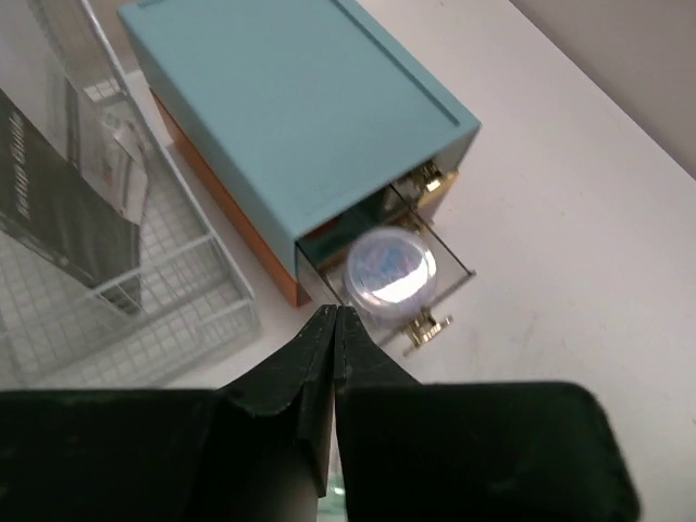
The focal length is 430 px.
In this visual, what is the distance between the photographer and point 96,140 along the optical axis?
0.360m

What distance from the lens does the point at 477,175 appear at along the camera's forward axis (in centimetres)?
46.6

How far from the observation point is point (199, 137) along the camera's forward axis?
1.033 feet

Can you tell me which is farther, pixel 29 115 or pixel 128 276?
pixel 128 276

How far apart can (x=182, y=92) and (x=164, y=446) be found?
305mm

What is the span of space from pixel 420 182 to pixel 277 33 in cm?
15.5

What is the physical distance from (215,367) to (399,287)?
18.6 cm

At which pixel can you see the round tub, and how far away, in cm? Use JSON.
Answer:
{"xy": [387, 266], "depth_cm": 27.8}

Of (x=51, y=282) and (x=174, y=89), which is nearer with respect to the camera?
(x=174, y=89)

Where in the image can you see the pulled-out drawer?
(448, 286)

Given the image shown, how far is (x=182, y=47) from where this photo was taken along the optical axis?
0.989 ft

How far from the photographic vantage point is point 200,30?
0.310 metres

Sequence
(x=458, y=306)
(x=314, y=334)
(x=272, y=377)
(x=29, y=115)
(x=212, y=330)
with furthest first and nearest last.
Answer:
1. (x=458, y=306)
2. (x=212, y=330)
3. (x=29, y=115)
4. (x=314, y=334)
5. (x=272, y=377)

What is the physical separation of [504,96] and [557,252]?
21.0 centimetres

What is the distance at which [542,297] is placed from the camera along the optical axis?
0.417m

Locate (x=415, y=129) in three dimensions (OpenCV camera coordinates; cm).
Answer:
(4.5, -9.5, 29.5)

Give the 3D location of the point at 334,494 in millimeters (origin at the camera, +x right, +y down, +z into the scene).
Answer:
(-3, 37, 70)

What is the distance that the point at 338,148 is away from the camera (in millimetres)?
282

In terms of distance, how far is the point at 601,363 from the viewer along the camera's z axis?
396 millimetres
